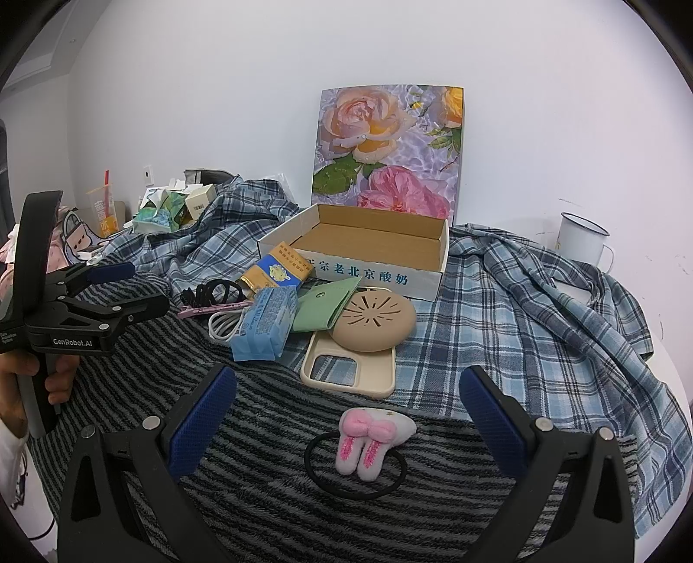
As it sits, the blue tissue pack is 0.032 m tall.
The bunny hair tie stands 0.025 m high.
